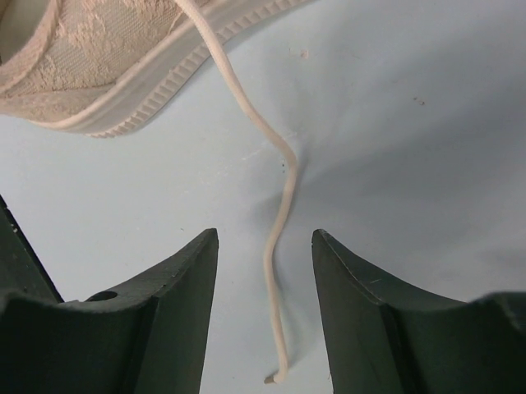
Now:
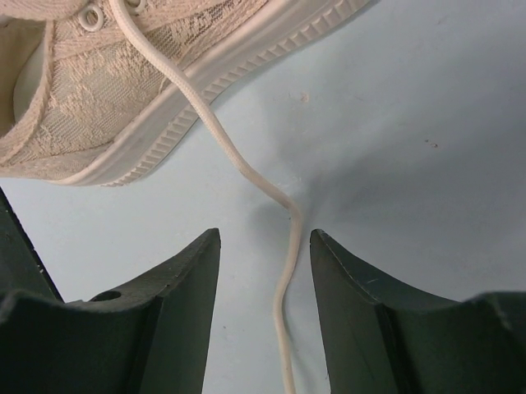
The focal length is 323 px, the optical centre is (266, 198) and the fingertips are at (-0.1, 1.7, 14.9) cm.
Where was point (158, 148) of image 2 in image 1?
[155, 98]
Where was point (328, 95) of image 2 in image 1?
[327, 53]
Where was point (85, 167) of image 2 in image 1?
[82, 109]
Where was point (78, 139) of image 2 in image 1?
[83, 74]
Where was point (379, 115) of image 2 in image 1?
[373, 73]
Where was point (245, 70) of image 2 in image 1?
[249, 22]
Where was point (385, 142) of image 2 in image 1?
[378, 99]
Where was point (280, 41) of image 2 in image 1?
out of view
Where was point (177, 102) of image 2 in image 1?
[183, 47]
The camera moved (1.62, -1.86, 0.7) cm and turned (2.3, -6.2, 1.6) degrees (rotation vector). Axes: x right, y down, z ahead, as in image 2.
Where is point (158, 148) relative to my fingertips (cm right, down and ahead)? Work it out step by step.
In image 1: (155, 98)
Lens distortion: small
Without the rotation = (155, 98) rotated by (-2.3, 6.2, -1.6) degrees = (191, 117)
Disparity in x = 191 - 158 = 33 px
Pixels from centre = 191 - 266 = -75 px
Depth = (focal length * move right - pixels from centre * move ahead) / disparity = (323 * 1.62 - (-75) * 0.7) / 33 = (523.26 - (-52.5)) / 33 = 575.76 / 33 = 17.4 cm
Right of the camera = (x - centre x) * depth / focal length = (158 - 266) * 17.4 / 323 = -5.8 cm
Down from the camera = (y - centre y) * depth / focal length = (148 - 198) * 17.4 / 323 = -2.7 cm
Offset = (right, down, depth) - fingertips = (-5.8, -2.7, 17.4) - (-0.1, 1.7, 14.9) = (-5.7, -4.4, 2.5) cm
Between the fingers? no
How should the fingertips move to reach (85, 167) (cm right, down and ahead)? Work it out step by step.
In image 1: (82, 109)
Lens distortion: small
Without the rotation = (82, 109) rotated by (-2.3, 6.2, -1.6) degrees = (125, 131)
Disparity in x = 125 - 85 = 40 px
Pixels from centre = 125 - 266 = -141 px
Depth = (focal length * move right - pixels from centre * move ahead) / disparity = (323 * 1.62 - (-141) * 0.7) / 40 = (523.26 - (-98.7)) / 40 = 621.96 / 40 = 15.5 cm
Right of the camera ~ -8.8 cm
Down from the camera ~ -1.5 cm
Offset = (right, down, depth) - fingertips = (-8.8, -1.5, 15.5) - (-0.1, 1.7, 14.9) = (-8.7, -3.2, 0.6) cm
Between the fingers? no
